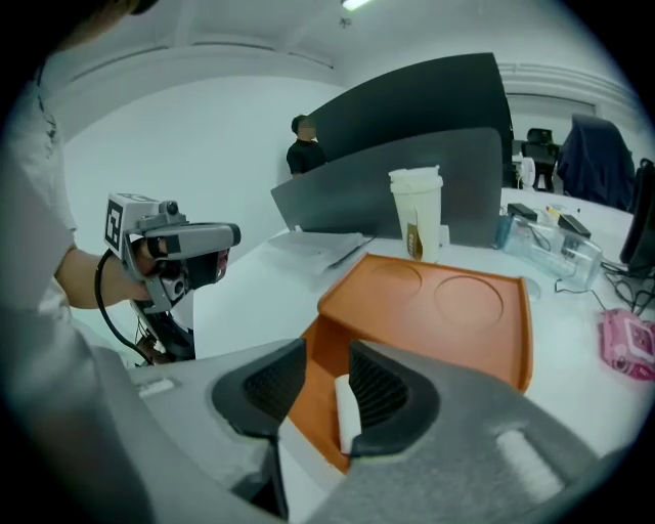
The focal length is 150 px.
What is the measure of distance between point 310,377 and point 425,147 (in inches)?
18.30

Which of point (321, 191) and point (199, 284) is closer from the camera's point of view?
point (199, 284)

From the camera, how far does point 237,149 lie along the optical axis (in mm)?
1196

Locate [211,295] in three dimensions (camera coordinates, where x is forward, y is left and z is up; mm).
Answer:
(551, 497, -142)

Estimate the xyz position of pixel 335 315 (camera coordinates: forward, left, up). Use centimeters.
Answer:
(19.7, -0.7, -7.1)

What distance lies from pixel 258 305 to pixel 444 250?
498 mm

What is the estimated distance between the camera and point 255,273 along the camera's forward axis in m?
0.57

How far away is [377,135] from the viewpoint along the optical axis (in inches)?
15.87

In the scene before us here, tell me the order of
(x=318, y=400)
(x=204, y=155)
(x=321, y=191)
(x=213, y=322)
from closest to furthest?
1. (x=318, y=400)
2. (x=213, y=322)
3. (x=321, y=191)
4. (x=204, y=155)

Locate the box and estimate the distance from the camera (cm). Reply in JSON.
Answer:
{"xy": [450, 308], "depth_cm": 14.7}

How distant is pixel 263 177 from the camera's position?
1433 millimetres

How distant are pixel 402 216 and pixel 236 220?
150.6 centimetres

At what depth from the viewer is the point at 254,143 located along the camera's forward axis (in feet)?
4.23

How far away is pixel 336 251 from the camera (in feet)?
1.27

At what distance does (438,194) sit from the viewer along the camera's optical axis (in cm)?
21.2

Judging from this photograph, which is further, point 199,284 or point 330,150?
point 330,150

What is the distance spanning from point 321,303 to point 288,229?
80.2cm

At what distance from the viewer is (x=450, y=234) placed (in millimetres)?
313
